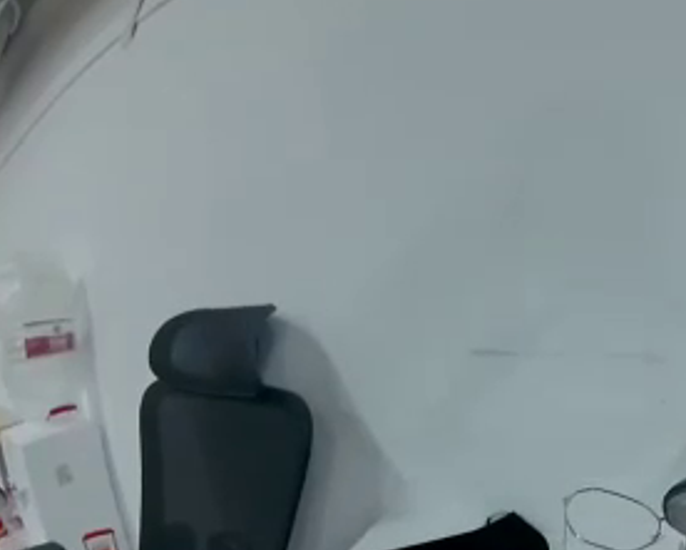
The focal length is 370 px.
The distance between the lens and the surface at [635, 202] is 44.5 centimetres.
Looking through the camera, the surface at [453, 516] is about 55.0 centimetres away.
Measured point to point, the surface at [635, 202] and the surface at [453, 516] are 60.7 centimetres apart.
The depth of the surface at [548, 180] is 52.2 centimetres.
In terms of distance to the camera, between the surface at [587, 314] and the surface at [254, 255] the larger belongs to the surface at [254, 255].
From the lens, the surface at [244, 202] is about 86.2 centimetres away.
